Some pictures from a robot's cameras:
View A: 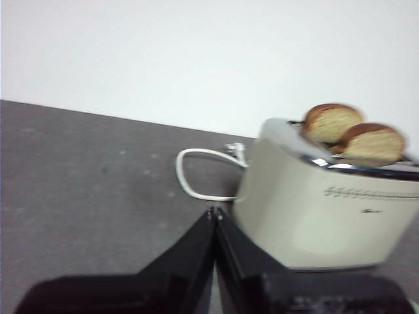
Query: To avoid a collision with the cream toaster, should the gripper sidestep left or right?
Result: left
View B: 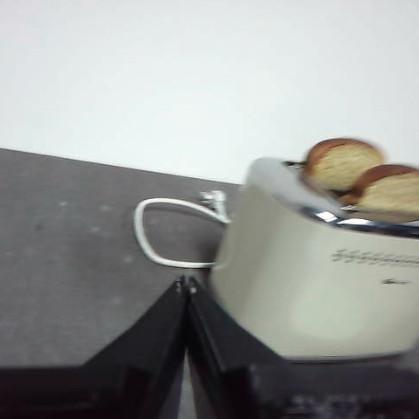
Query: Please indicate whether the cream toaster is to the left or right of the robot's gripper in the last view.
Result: right
